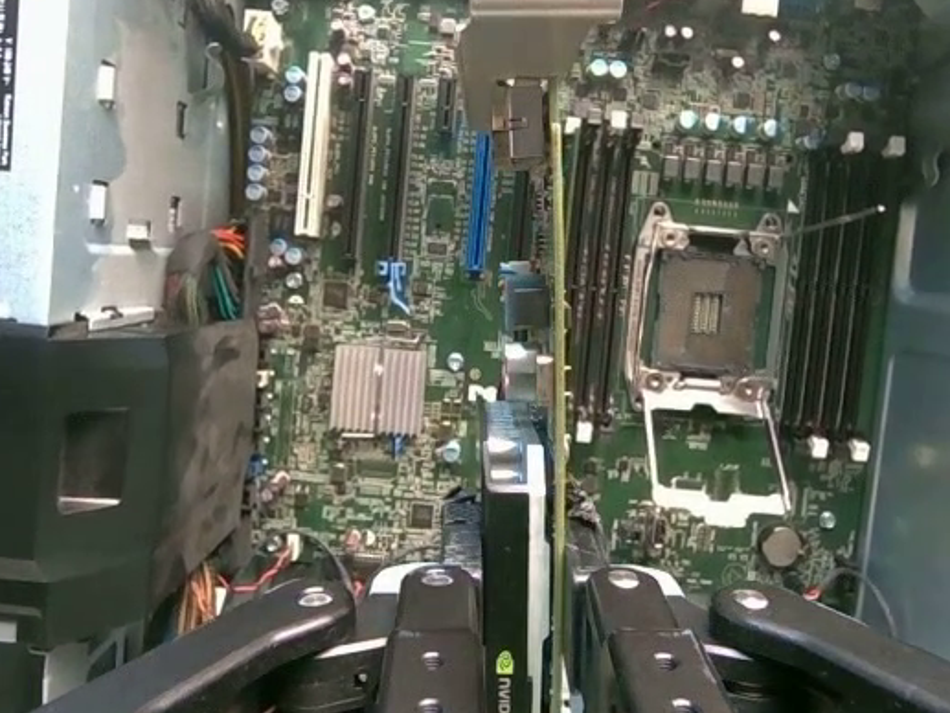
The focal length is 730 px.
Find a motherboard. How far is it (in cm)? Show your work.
Pixel: (734, 140)
Edges: (270, 261), (883, 291)
Apparent size = sqrt((883 - 270)**2 + (291 - 261)**2) = 614 px
Actual size ~ 30.2 cm
Depth = focal length * actual size / apparent size = 730 * 30.2 / 614 = 35.9 cm
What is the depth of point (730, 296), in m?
0.36
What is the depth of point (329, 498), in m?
0.36
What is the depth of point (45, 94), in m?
0.21
